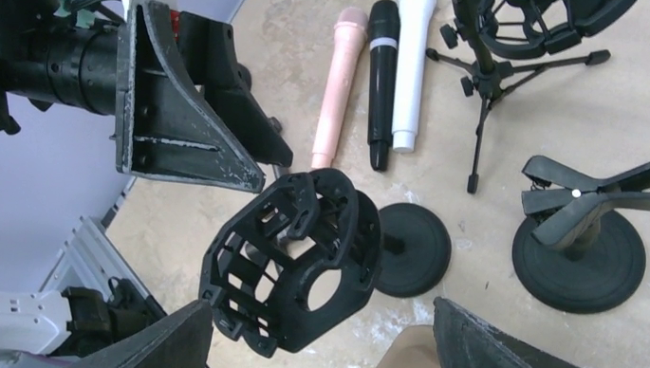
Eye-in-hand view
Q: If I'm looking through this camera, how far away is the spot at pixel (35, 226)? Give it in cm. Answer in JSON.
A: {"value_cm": 79}
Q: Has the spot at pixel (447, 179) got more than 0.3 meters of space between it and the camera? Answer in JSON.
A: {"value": true}
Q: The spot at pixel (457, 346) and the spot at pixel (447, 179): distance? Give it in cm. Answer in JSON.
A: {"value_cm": 36}
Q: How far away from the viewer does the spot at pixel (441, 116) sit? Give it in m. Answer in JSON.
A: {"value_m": 0.48}
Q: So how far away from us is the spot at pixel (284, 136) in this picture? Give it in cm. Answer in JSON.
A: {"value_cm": 58}
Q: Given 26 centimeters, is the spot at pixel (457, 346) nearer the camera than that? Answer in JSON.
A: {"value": true}
